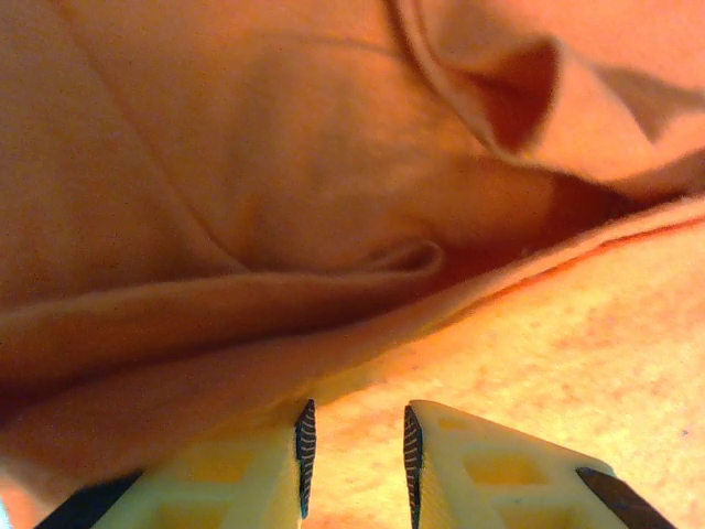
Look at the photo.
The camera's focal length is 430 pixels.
Which is nearer in depth, point <199, 224> or point <565, 272>?
point <199, 224>
Which is nearer in depth, point <229, 347> or point <498, 489>?
point <498, 489>
If I drew a straight line from point <71, 186> to point <199, 224>, how long would it be, in meters? Leave out the unit.
0.023
What depth does the camera see point <99, 326> at, in meters? Leave out the unit.
0.077
